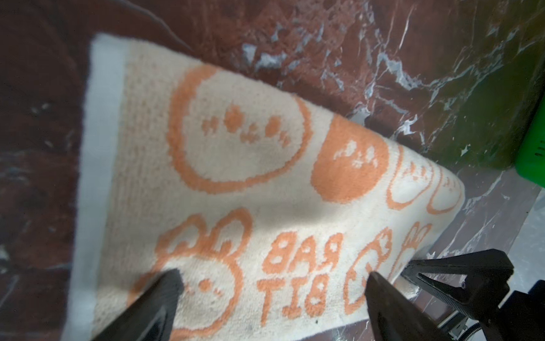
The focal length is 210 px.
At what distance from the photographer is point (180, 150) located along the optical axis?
0.075m

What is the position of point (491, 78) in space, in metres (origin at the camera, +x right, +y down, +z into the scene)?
(0.188, -0.074, 0.182)

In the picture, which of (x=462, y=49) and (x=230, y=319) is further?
(x=462, y=49)

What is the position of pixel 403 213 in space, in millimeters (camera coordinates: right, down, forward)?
(93, 28, 154)

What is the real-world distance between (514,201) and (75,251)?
1.791 ft

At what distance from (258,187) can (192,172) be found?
0.028 m

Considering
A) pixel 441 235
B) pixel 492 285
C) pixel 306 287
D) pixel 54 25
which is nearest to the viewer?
pixel 54 25

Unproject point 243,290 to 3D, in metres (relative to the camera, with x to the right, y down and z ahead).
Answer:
(-0.014, 0.056, 0.109)

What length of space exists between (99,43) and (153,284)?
0.082 meters

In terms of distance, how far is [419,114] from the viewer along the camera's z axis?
0.488ft

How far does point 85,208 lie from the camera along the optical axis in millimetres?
73

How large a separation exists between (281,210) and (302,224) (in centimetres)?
1.6

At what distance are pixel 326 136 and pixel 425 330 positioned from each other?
0.070 meters

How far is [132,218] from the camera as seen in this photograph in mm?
77

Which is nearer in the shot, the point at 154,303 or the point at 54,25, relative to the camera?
the point at 54,25

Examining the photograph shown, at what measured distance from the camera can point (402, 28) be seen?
115 mm

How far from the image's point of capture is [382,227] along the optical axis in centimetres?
15.0

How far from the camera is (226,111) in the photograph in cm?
7.5

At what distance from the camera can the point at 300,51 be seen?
91 millimetres

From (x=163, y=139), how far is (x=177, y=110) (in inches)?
0.40

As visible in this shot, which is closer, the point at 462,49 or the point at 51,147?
the point at 51,147

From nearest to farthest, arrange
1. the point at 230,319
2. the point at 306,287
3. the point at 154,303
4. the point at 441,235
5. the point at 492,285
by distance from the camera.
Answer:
the point at 154,303 → the point at 230,319 → the point at 306,287 → the point at 492,285 → the point at 441,235

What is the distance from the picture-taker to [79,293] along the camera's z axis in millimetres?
81
